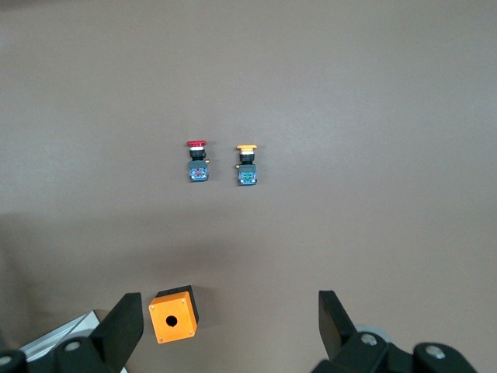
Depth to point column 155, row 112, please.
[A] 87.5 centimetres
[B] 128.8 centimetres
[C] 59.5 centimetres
[C] 59.5 centimetres
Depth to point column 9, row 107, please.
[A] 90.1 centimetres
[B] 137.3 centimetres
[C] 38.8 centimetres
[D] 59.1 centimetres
[D] 59.1 centimetres
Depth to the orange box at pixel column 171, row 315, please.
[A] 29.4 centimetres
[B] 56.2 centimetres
[B] 56.2 centimetres
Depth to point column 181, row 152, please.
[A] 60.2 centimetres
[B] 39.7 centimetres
[A] 60.2 centimetres
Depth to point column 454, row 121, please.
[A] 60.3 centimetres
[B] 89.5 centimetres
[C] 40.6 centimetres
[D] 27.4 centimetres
[A] 60.3 centimetres
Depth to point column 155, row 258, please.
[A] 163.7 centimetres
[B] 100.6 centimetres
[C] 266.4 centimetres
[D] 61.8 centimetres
[D] 61.8 centimetres
